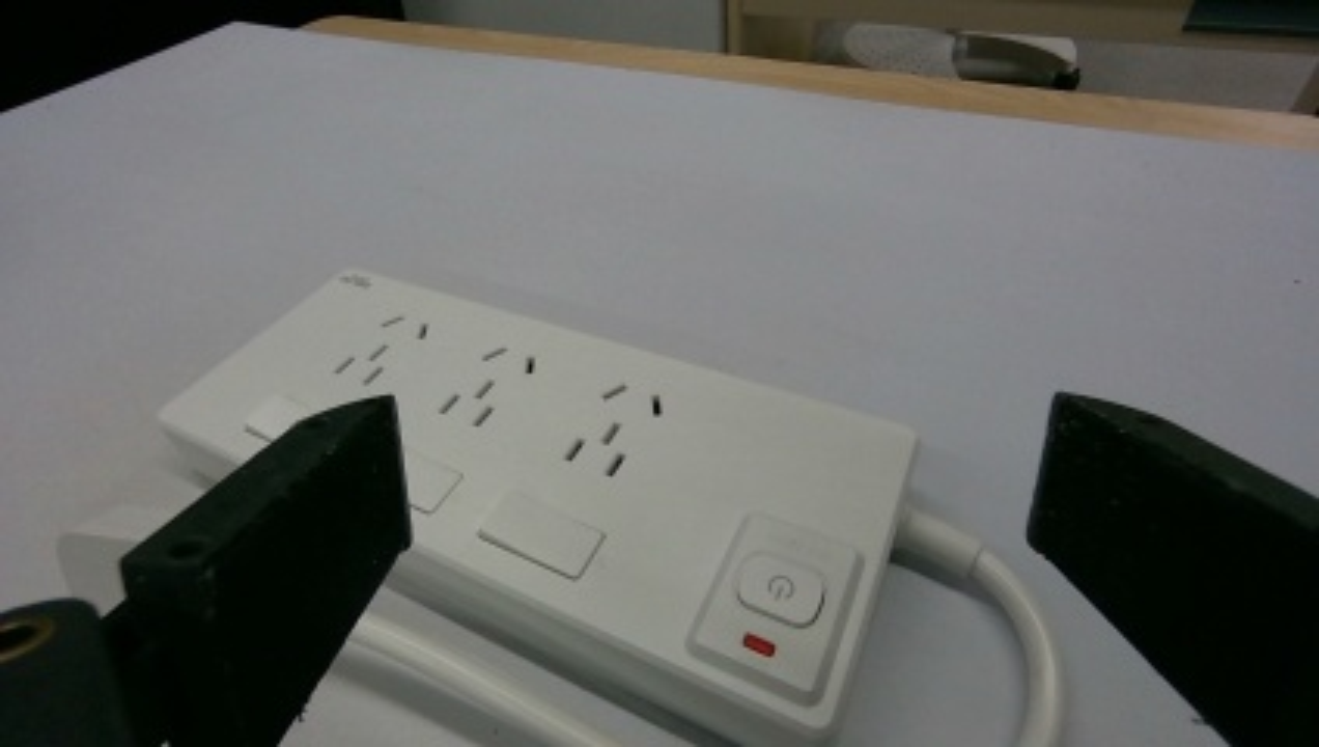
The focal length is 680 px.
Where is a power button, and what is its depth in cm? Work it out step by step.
Position in the image: (773, 589)
Edges: (738, 576), (820, 604)
Size in pixels = sqrt((820 - 738)^2 + (604 - 576)^2) = 87 px
Real size: about 1.8 cm
Distance = focal length * real size / size in pixels = 680 * 1.8 / 87 = 14.1 cm
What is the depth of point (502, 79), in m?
0.450
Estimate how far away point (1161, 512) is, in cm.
7.4
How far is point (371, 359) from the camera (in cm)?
21.5
